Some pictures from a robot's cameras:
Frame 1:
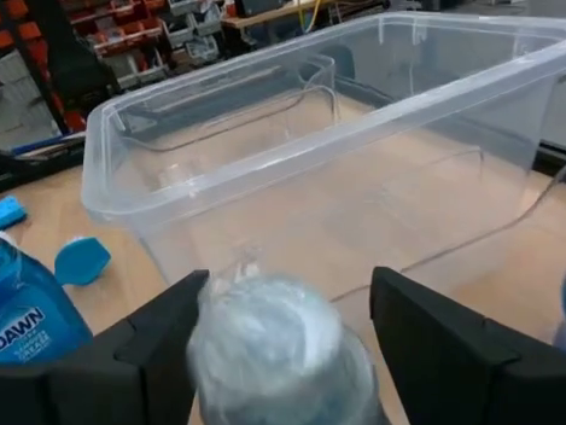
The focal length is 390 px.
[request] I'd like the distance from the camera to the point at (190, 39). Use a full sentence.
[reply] Relative to the camera, the point at (190, 39) sits at a depth of 204.7 centimetres.
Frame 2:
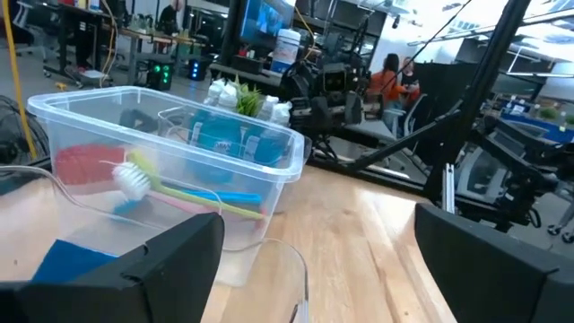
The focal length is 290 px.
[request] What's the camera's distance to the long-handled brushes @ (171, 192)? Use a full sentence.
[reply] The camera is separated from the long-handled brushes @ (171, 192) by 27.5 centimetres.
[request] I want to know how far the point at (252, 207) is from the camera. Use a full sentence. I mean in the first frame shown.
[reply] The estimated depth of the point at (252, 207) from the camera is 16.4 centimetres.
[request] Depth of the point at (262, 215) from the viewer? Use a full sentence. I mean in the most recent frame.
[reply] The camera depth at the point at (262, 215) is 27.9 centimetres.
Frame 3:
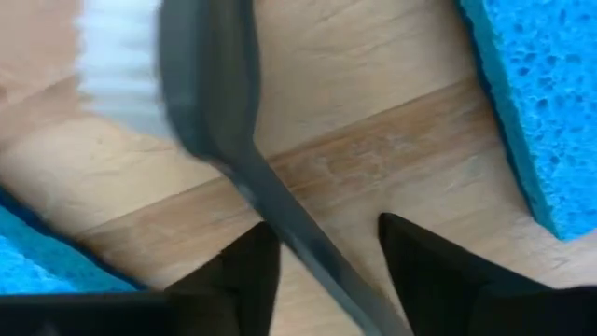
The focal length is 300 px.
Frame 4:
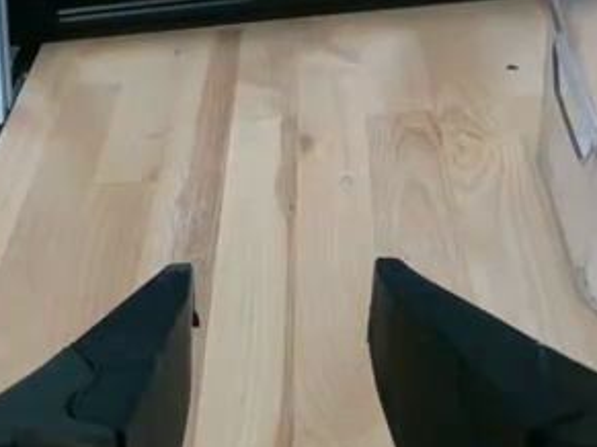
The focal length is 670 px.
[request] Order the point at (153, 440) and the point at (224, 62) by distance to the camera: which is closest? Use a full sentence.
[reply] Of the point at (153, 440) and the point at (224, 62), nearest the camera position is the point at (153, 440).
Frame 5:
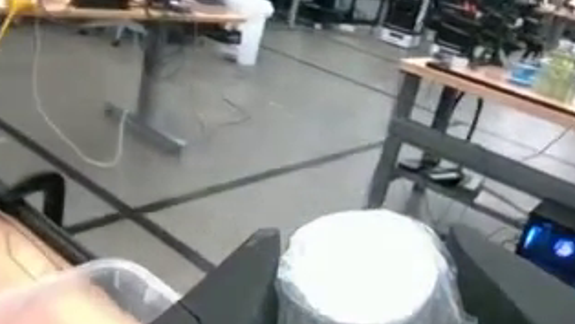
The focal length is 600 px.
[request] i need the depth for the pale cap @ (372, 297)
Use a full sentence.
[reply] The depth of the pale cap @ (372, 297) is 8.4 centimetres.
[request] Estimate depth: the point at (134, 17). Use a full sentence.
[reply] The camera sees the point at (134, 17) at a depth of 275.0 centimetres.
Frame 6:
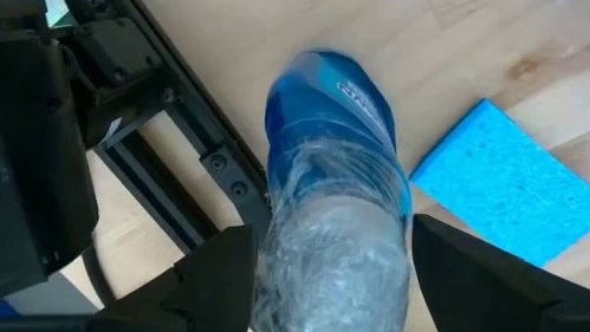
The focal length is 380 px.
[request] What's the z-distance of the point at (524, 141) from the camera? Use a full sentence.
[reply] Along the camera's viewing axis, the point at (524, 141) is 20.9 centimetres out.
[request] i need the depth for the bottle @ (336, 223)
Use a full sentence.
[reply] The distance between the camera and the bottle @ (336, 223) comes out to 10.1 centimetres.
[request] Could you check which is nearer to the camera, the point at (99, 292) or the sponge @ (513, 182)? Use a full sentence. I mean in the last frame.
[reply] In the comparison between the point at (99, 292) and the sponge @ (513, 182), the closer to the camera is the sponge @ (513, 182).
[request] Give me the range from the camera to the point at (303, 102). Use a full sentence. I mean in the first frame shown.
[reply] The distance between the camera and the point at (303, 102) comes out to 33.6 centimetres.
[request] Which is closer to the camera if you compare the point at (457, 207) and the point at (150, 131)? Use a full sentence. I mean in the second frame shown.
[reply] The nearer to the camera, of the point at (457, 207) and the point at (150, 131), is the point at (150, 131).
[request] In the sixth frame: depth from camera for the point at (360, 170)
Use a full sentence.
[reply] Seen from the camera, the point at (360, 170) lies at a depth of 12.0 centimetres.
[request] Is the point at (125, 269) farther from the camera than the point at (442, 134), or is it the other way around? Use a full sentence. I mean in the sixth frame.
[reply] Of the point at (125, 269) and the point at (442, 134), the camera is farther from the point at (125, 269).
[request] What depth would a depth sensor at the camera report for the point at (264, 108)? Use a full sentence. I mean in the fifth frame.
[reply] The point at (264, 108) lies at roughly 428.4 centimetres from the camera.
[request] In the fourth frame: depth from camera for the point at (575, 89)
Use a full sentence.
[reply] Seen from the camera, the point at (575, 89) lies at a depth of 33.2 centimetres.
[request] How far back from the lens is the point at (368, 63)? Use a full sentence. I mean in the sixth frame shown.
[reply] In camera coordinates, the point at (368, 63) has a depth of 21.1 centimetres.
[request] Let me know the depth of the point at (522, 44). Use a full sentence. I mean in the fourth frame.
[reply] Looking through the camera, the point at (522, 44) is about 50.0 centimetres away.
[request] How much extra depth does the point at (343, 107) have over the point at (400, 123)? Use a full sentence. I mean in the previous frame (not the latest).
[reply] The depth of the point at (343, 107) exceeds that of the point at (400, 123) by 188.5 centimetres.
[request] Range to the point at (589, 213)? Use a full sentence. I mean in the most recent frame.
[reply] The depth of the point at (589, 213) is 22.1 centimetres.
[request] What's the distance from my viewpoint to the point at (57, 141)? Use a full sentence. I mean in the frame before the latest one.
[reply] The point at (57, 141) sits 305.3 centimetres from the camera.
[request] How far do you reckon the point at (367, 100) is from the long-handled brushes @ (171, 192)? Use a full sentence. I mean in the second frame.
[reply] The distance from the point at (367, 100) to the long-handled brushes @ (171, 192) is 42.7 centimetres.
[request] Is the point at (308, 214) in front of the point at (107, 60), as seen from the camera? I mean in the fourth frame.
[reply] yes
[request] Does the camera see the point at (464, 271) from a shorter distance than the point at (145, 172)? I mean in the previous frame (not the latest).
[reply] yes
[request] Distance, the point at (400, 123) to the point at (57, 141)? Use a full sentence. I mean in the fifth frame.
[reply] The actual distance between the point at (400, 123) and the point at (57, 141) is close to 173.8 centimetres.
